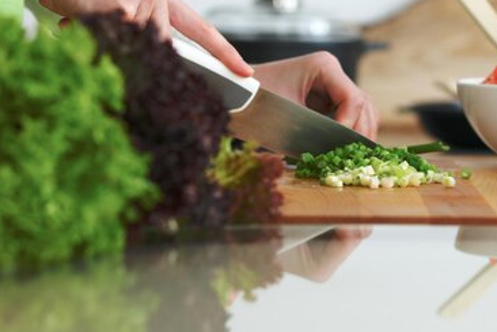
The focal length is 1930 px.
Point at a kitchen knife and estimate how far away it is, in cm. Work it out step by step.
Position in the image: (268, 110)
Edges: (173, 42), (374, 146)
Apparent size = √((374 - 173)² + (146 - 42)²) = 226 px
True size ≈ 20.3 cm
Depth = focal length × true size / apparent size = 1930 × 20.3 / 226 = 173.4 cm
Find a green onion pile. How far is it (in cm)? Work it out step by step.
Position in the image: (375, 166)
Edges: (296, 166), (451, 173)
Apparent size = √((451 - 296)² + (173 - 166)²) = 155 px
True size ≈ 13.4 cm
Depth = focal length × true size / apparent size = 1930 × 13.4 / 155 = 166.9 cm
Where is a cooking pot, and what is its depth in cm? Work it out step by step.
Position in the image: (288, 27)
Edges: (212, 10), (386, 46)
Apparent size = √((386 - 212)² + (46 - 10)²) = 178 px
True size ≈ 24.7 cm
Depth = focal length × true size / apparent size = 1930 × 24.7 / 178 = 267.8 cm
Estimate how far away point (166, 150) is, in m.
1.282
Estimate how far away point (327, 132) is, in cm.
176.1
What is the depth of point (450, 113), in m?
2.084
